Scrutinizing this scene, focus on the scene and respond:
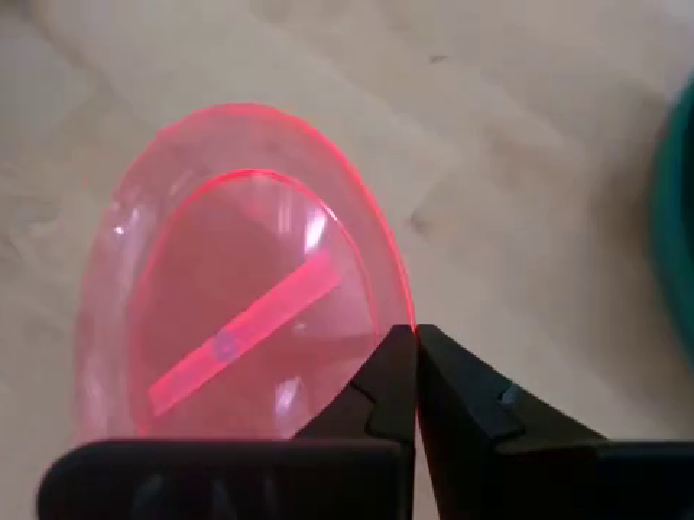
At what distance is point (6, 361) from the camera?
23.7 cm

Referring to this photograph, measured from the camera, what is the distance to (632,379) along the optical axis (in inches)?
8.20

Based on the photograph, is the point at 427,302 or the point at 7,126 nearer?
the point at 427,302

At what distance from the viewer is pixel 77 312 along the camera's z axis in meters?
0.240

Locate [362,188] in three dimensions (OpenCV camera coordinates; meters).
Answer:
(0.008, -0.037, 0.243)

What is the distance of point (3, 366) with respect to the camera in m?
0.237

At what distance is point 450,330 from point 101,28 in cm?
26.8

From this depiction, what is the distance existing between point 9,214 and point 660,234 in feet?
1.044

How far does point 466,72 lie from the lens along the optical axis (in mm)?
255

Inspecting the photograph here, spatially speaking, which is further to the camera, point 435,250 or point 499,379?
point 435,250

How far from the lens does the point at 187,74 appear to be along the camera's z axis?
27.1cm

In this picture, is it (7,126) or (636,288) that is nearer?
(636,288)

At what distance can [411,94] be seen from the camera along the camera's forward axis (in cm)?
25.5

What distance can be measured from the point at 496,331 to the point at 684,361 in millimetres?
87

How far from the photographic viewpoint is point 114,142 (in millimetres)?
264

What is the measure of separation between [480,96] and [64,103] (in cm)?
23.5

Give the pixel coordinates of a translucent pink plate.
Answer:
(236, 302)

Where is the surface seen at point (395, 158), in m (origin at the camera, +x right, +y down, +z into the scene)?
(0.026, -0.053, 0.246)
